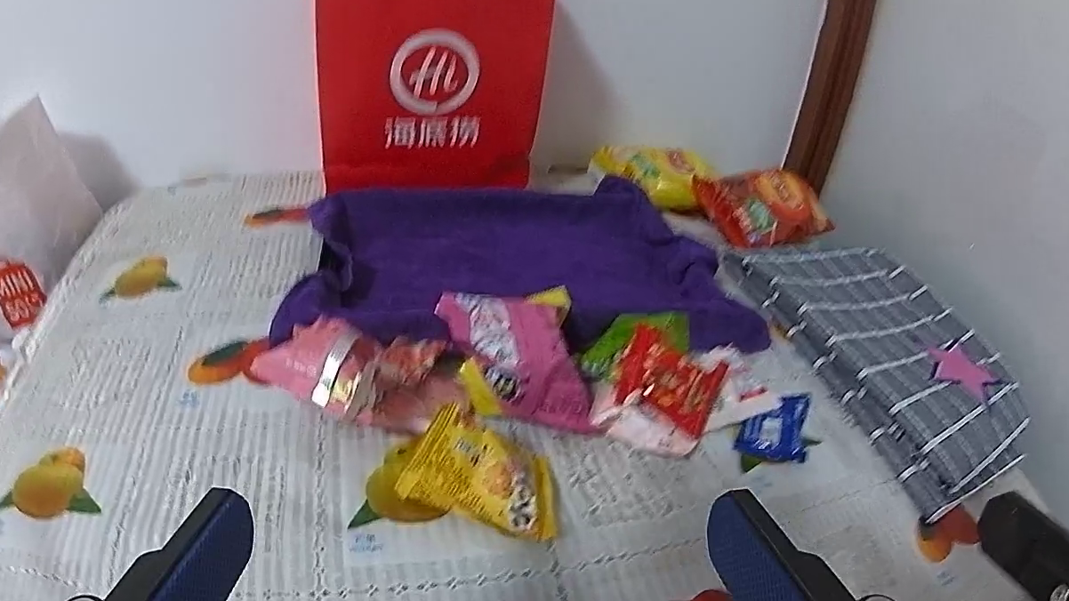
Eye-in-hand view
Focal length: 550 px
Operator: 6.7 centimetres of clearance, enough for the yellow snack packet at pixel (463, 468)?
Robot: yes
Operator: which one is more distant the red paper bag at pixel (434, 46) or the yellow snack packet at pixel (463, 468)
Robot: I think the red paper bag.
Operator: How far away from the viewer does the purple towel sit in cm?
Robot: Around 50.5 centimetres.
